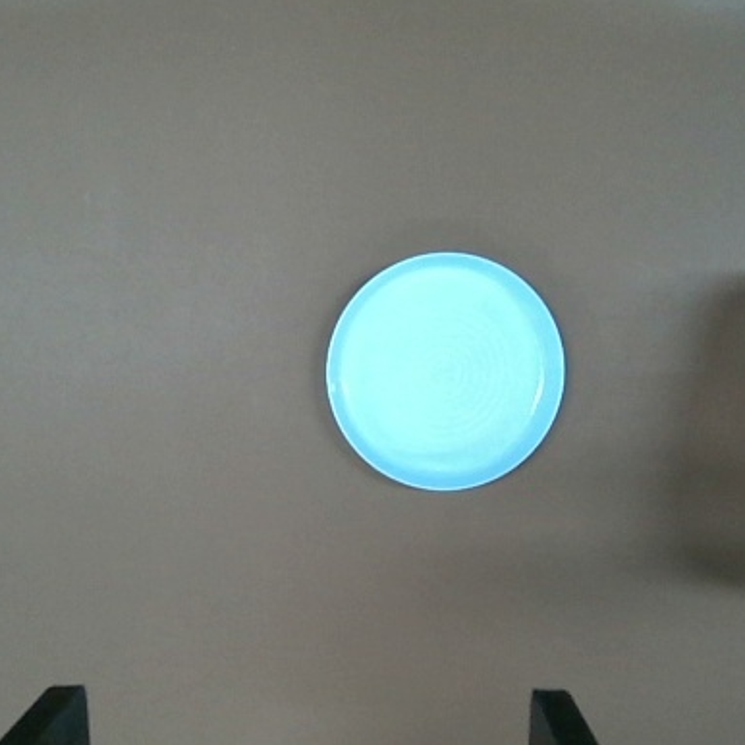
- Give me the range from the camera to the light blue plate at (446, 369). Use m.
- 0.599 metres
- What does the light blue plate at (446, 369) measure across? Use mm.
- 191 millimetres
